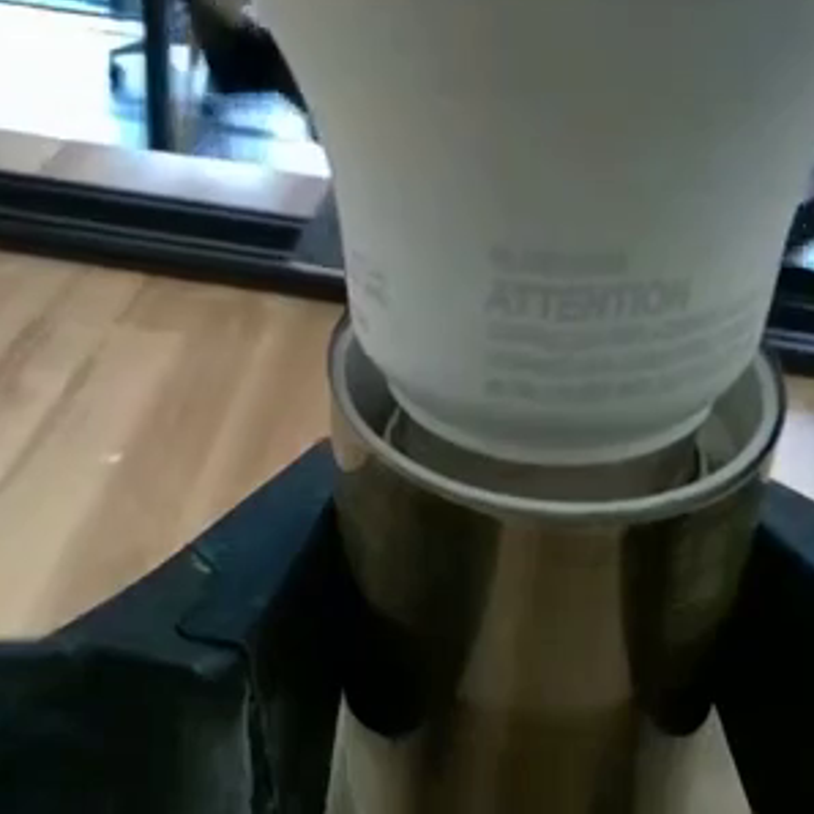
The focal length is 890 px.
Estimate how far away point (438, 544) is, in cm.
7.1
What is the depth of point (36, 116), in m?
2.682
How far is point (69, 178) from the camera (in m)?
0.660
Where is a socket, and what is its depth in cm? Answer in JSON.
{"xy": [547, 569], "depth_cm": 6.9}
